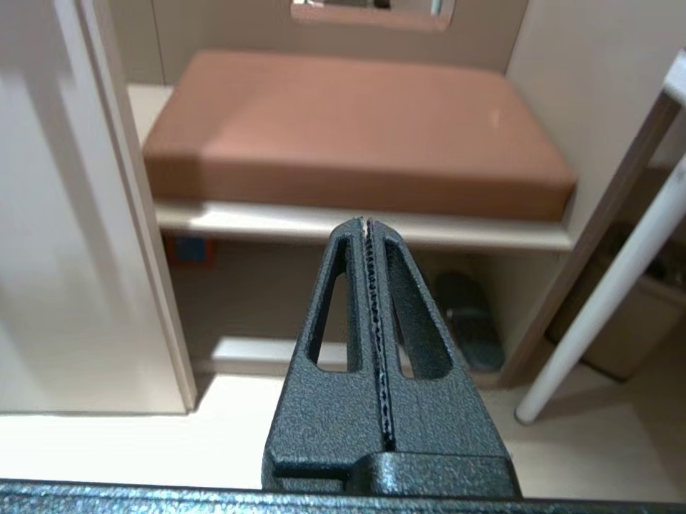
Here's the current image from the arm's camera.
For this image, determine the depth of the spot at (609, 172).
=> 664 millimetres
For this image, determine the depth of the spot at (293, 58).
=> 982 millimetres
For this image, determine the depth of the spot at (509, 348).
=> 956 millimetres
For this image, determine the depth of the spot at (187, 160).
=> 689 millimetres
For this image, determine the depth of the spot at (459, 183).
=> 722 millimetres
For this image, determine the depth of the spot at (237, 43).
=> 1000 millimetres
